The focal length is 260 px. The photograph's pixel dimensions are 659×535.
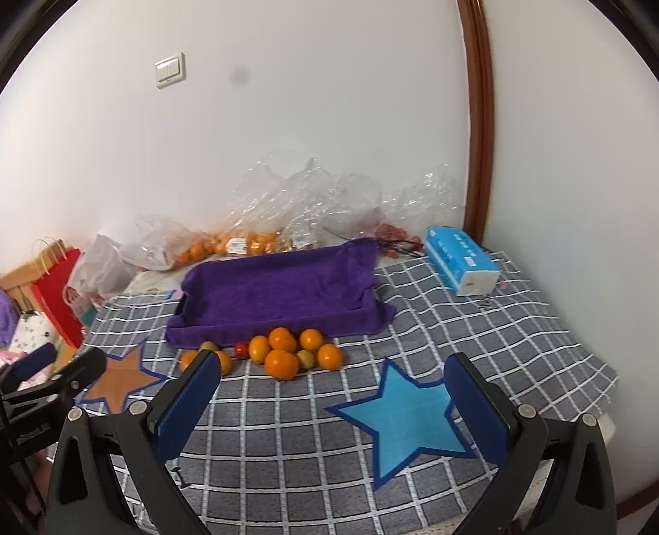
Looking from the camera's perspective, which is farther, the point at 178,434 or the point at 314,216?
the point at 314,216

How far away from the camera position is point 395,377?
303 millimetres

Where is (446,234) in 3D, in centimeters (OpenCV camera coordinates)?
(23.2, -6.7, 48.2)

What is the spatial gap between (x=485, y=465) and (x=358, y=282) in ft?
1.092

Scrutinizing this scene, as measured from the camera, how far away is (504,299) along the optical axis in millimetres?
397

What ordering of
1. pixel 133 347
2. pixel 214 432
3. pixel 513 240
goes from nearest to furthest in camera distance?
pixel 214 432 → pixel 133 347 → pixel 513 240

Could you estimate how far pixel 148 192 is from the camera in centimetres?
59.9

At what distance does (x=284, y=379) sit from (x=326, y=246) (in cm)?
30.8

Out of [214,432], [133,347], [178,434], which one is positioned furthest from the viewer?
[133,347]

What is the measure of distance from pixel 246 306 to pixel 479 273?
1.339ft

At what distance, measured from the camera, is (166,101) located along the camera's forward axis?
48.0 cm

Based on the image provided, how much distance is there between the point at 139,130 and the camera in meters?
0.505

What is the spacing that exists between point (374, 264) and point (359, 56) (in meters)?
0.511

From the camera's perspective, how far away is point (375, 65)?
496mm

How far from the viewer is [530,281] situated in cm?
46.1

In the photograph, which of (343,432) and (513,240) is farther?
(513,240)

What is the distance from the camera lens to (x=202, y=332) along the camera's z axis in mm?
352

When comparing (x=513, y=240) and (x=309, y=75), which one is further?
(x=513, y=240)

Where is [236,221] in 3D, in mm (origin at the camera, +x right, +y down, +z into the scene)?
(-229, -115, 611)

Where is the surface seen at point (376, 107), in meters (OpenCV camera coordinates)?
(0.115, -0.398, 0.554)

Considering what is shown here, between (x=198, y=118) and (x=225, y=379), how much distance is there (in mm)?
599

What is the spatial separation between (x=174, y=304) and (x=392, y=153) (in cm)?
62.3

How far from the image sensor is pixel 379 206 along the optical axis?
63.0cm
